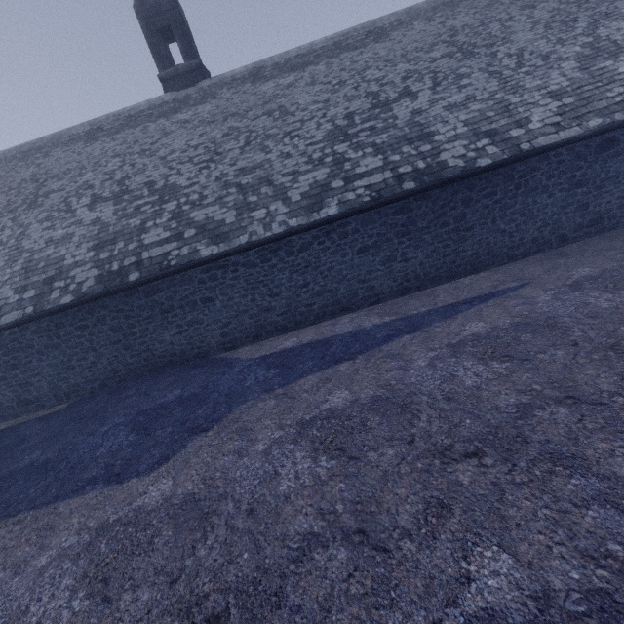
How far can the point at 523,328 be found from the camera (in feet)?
19.9

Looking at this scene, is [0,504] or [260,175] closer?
[0,504]

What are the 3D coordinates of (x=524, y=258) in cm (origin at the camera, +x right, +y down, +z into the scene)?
(628, -157, 923)

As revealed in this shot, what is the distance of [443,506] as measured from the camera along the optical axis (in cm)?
345

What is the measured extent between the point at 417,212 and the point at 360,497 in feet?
24.1

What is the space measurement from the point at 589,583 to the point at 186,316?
917 cm

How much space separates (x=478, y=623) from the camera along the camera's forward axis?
2525 mm

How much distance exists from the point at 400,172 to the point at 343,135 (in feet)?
8.22

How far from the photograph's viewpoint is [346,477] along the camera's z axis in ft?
13.7

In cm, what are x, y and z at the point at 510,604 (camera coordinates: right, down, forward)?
(163, 241, 257)

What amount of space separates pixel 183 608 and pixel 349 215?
8009 millimetres

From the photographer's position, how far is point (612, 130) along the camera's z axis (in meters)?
8.10

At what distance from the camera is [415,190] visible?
827 cm

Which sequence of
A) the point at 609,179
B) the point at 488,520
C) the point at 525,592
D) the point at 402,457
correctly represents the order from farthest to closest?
the point at 609,179 → the point at 402,457 → the point at 488,520 → the point at 525,592

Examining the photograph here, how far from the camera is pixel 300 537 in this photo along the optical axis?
3.61 m

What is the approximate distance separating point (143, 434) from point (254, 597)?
15.3ft

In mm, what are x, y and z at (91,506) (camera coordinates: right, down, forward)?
(-3655, 3219, 5164)

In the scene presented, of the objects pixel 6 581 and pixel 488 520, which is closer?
pixel 488 520

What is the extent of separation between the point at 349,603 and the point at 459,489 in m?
1.63

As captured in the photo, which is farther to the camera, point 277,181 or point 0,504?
point 277,181

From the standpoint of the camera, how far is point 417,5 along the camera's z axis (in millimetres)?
12312

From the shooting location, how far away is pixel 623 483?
3123 millimetres

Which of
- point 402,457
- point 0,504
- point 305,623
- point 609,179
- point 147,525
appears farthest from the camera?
point 609,179
